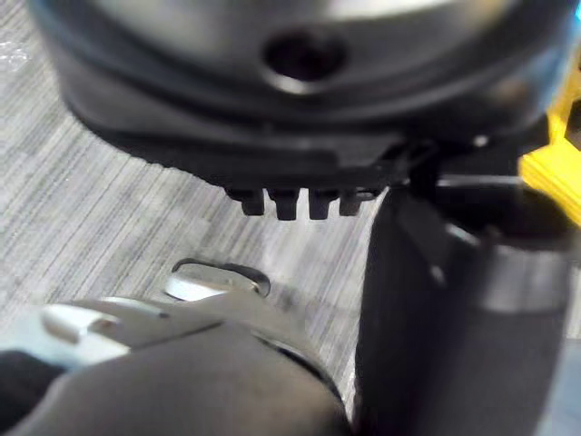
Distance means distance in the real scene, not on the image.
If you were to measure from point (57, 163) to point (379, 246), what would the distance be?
708mm

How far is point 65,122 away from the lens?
1.782 feet

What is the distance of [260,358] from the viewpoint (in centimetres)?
7.5

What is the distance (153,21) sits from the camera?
42mm

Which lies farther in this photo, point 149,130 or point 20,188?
point 20,188

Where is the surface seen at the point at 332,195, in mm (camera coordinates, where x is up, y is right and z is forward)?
(17, 13, 122)

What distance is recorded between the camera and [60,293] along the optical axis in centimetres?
53.1

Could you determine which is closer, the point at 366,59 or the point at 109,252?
the point at 366,59

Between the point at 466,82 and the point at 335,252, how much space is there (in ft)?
1.98

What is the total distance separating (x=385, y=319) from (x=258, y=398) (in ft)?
0.15

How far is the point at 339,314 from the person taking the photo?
2.113 feet

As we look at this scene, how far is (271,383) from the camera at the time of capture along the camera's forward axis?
0.287ft

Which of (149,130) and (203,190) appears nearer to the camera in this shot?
(149,130)

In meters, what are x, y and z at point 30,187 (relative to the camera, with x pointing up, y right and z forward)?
(0.088, -0.536, 0.525)

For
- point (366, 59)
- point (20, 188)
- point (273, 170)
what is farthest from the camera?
point (20, 188)

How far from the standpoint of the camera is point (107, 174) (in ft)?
1.81

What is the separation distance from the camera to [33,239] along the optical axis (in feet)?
1.72

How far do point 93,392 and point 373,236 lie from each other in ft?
0.25

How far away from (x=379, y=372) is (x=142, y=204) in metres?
0.62

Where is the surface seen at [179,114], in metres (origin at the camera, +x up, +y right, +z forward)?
(0.022, -0.023, 0.051)

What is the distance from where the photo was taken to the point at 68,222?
0.54m

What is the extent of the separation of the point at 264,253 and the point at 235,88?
0.57 meters

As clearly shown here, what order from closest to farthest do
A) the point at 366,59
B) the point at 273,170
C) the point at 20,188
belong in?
the point at 366,59, the point at 273,170, the point at 20,188
